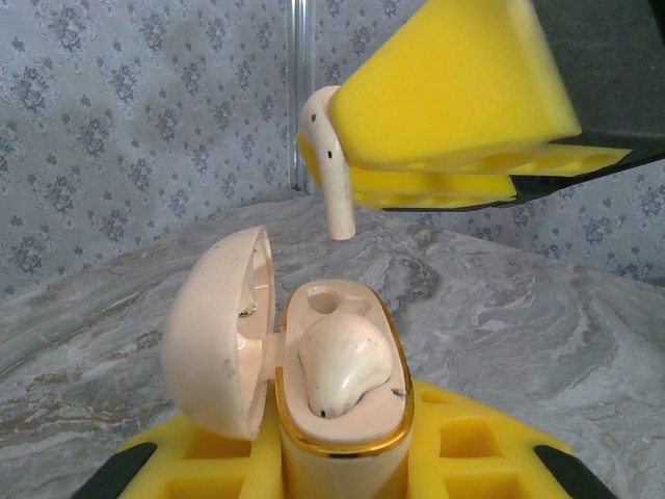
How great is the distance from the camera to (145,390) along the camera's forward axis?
372 mm

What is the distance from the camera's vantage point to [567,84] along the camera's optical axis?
0.219ft

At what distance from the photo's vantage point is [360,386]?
0.199ft

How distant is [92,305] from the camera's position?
48.3 centimetres

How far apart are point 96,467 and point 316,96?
0.345 m

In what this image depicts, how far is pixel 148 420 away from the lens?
1.124ft

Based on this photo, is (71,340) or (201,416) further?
(71,340)

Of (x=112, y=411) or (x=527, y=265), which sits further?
(x=527, y=265)

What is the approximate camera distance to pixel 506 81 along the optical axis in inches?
2.62

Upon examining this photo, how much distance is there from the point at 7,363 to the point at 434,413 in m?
0.478

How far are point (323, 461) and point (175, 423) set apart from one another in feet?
0.095

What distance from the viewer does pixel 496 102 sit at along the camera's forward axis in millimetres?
68

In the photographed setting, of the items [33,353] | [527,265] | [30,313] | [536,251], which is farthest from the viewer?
[536,251]

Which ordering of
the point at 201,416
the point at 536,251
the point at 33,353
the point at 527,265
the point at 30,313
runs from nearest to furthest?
the point at 201,416 < the point at 33,353 < the point at 30,313 < the point at 527,265 < the point at 536,251

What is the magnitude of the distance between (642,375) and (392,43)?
0.481 meters

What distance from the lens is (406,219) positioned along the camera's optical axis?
0.745m

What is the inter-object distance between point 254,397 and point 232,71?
75.4 centimetres

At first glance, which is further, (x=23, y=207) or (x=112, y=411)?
(x=23, y=207)

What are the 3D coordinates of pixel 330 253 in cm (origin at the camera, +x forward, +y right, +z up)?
(62.2, -1.0, -0.5)

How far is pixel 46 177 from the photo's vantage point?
512 mm

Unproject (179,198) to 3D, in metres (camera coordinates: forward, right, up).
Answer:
(0.689, -0.268, 0.088)

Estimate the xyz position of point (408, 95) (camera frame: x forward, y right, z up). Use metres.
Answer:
(0.071, 0.012, 0.027)

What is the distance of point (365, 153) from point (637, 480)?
37.9 centimetres
